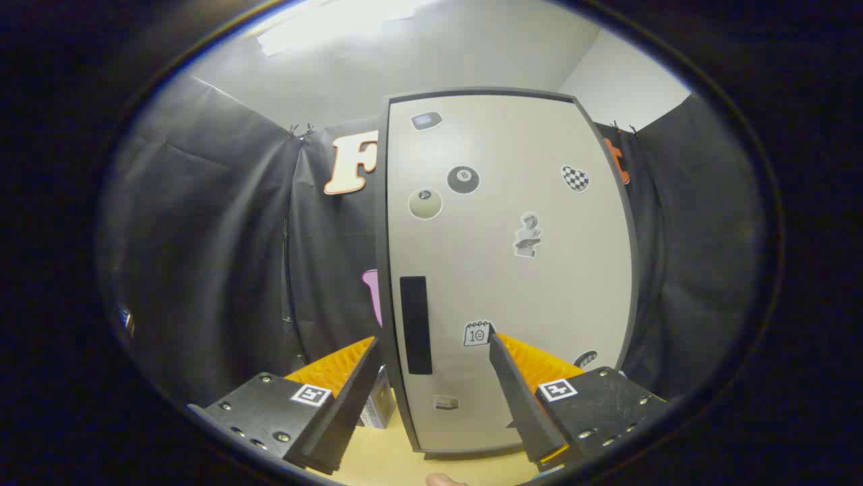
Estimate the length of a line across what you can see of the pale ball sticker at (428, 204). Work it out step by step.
Real size ~ 4.2 cm
Endpoints: (408, 204), (441, 204)
Size in pixels = 441 - 408 = 33 px
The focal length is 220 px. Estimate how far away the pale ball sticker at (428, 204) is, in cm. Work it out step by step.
Depth = focal length * real size / size in pixels = 220 * 4.2 / 33 = 28.0 cm
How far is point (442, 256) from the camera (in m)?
0.257
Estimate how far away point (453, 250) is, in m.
0.256
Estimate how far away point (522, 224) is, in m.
0.253
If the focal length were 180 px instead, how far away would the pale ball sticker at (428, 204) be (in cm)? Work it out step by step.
Depth = focal length * real size / size in pixels = 180 * 4.2 / 33 = 22.9 cm
